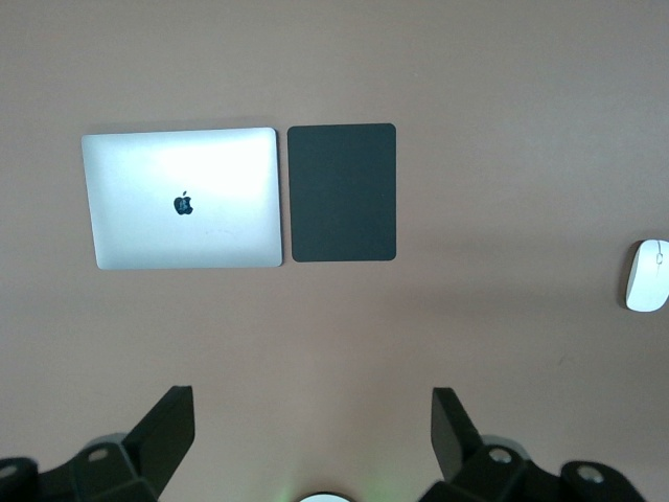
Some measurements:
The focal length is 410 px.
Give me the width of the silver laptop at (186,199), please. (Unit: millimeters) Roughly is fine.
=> 208mm
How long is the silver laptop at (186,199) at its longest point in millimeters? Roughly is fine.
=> 303mm
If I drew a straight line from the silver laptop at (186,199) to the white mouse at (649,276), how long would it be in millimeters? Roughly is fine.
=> 715mm
